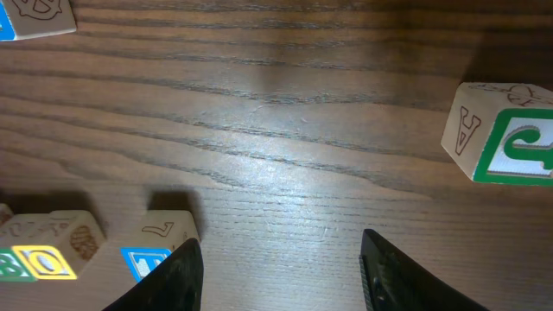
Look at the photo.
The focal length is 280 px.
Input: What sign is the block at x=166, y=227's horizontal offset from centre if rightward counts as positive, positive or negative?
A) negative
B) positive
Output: A
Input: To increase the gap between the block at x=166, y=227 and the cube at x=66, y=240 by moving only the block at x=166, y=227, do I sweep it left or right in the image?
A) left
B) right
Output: B
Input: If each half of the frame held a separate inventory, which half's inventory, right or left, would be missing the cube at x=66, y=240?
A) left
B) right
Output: B
